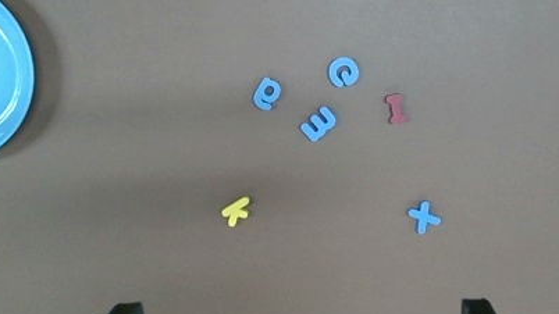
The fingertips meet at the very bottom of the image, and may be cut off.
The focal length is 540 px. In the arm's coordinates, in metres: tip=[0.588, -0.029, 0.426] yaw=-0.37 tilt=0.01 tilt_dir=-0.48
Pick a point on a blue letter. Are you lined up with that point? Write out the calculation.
Blue letter: at (316, 128)
Going straight down, the gripper lands at: (321, 122)
Offset right in the picture ≈ -0.005 m
Offset up in the picture ≈ -0.006 m
Picture right, in the arm's axes = (cos(yaw), sin(yaw)) = (cos(-0.37), sin(-0.37)) = (0.932, -0.362)
Picture up, in the arm's axes = (-sin(yaw), cos(yaw)) = (0.362, 0.932)
Move = offset right × picture right + offset up × picture up = -0.005 × (0.932, -0.362) + (-0.006) × (0.362, 0.932) = (-0.007, -0.004) m
Target = tip + move = (0.588, -0.029) + (-0.007, -0.004) = (0.581, -0.033) m
Length of the move = √((-0.007)² + (-0.004)²) = 0.008 m
Lined up (within 0.02 m)? 0.008 < 0.02, so yes
